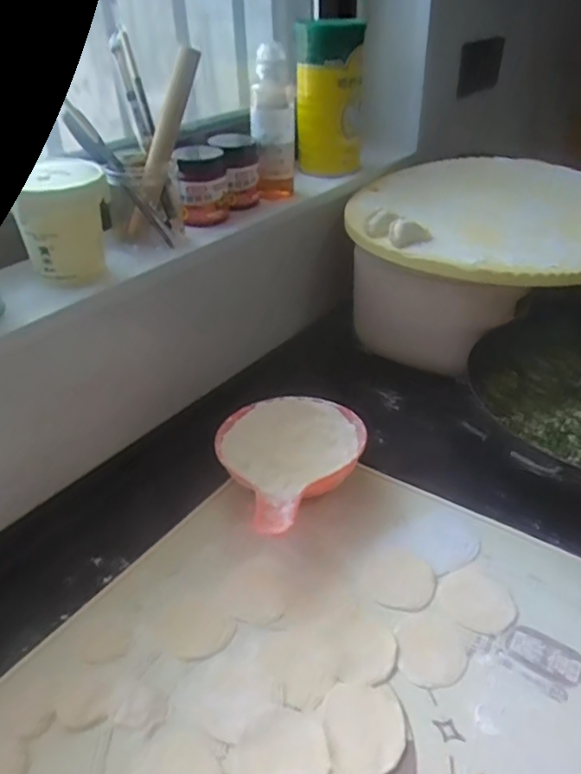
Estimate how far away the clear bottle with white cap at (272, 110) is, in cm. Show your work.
Opposite edges: (273, 41), (272, 199)
True span ~ 22.0 cm
Span in pixels = sqrt((273 - 272)**2 + (199 - 41)**2) = 158 px
Focal length ~ 600 px
Distance = focal length * true span / span in pixels = 600 * 22.0 / 158 = 83.5 cm
